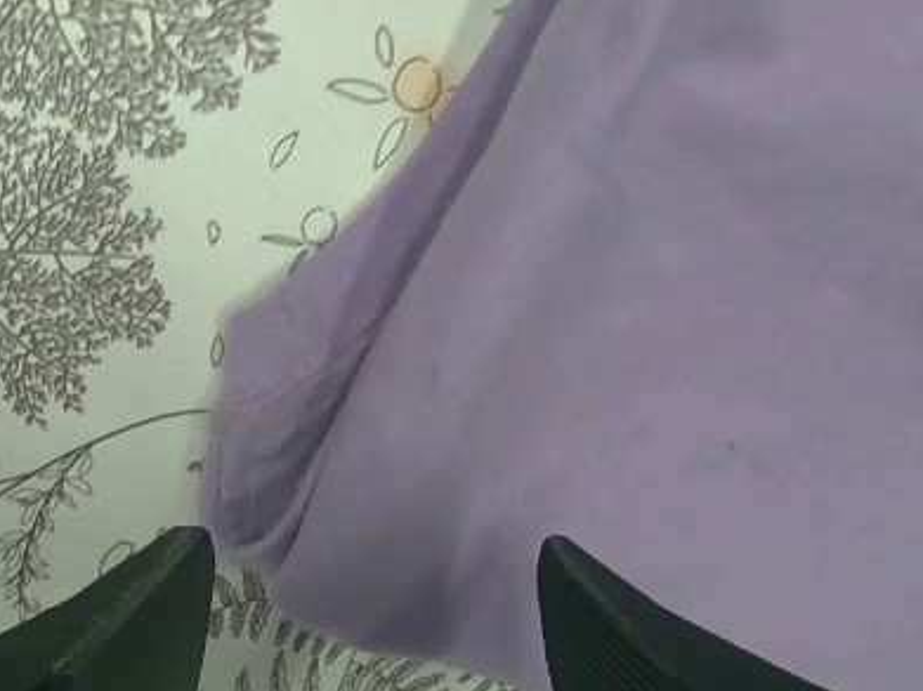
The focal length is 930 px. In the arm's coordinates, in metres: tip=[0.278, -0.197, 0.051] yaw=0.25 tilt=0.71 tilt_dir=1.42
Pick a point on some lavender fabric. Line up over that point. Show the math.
Lavender fabric: pixel (749, 291)
Where the gripper would land: (331, 512)
Gap right in the picture ≈ 0.083 m
Gap up in the picture ≈ 0.039 m
Picture right, in the arm's axes = (cos(yaw), sin(yaw)) = (cos(0.25), sin(0.25)) = (0.969, 0.247)
Picture up, in the arm's axes = (-sin(yaw), cos(yaw)) = (-0.247, 0.969)
Move = gap right × picture right + gap up × picture up = 0.083 × (0.969, 0.247) + 0.039 × (-0.247, 0.969) = (0.071, 0.058) m
New position = tip + move = (0.278, -0.197) + (0.071, 0.058) = (0.349, -0.139) m
Distance to move = √(0.071² + 0.058²) = 0.092 m
Lined up to begin with (within 0.02 m)? 0.092 ≥ 0.02, so no
